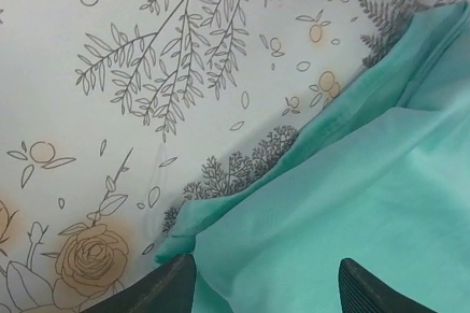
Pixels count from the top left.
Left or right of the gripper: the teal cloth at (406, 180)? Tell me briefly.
Easy: right.

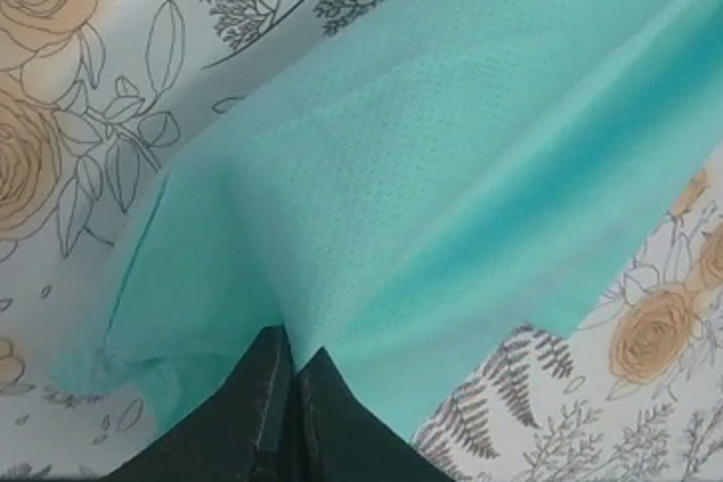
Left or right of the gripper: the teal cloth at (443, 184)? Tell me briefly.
Easy: right.

